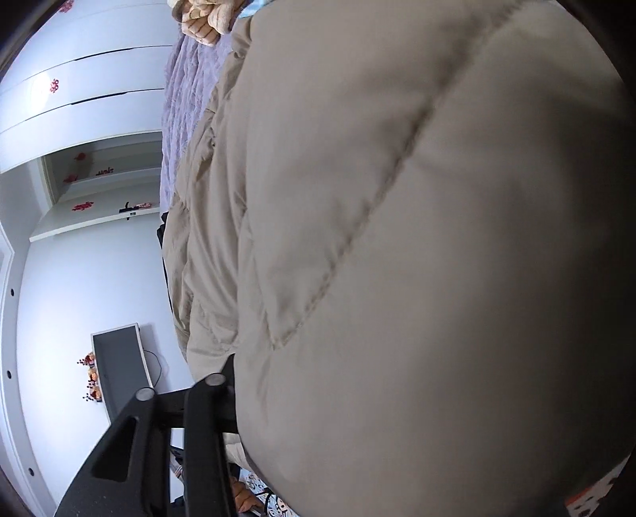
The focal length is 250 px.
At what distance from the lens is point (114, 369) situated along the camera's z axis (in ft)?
3.96

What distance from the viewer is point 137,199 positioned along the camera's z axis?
204.2 centimetres

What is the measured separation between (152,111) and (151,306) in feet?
5.37

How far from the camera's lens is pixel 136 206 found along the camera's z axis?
1.85m

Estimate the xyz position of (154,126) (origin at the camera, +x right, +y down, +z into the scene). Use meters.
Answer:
(-1.356, -1.250, 1.510)

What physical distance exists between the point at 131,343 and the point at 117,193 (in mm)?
1756

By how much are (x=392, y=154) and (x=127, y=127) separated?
93.58 inches

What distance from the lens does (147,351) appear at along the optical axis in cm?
143.1

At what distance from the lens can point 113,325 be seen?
138.8 centimetres

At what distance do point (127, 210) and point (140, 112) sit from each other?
92.1 centimetres

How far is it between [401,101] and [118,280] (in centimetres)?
225.4

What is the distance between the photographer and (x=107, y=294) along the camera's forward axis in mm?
1471

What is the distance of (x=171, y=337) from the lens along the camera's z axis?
157.8 cm

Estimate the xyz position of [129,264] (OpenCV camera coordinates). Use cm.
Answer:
(-158.8, -5.5, 170.7)

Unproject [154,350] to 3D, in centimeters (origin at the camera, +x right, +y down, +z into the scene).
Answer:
(-115.7, 59.1, 146.2)

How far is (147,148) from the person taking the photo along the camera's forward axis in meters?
2.52

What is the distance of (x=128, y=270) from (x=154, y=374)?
928 millimetres

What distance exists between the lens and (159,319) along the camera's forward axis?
5.289 ft
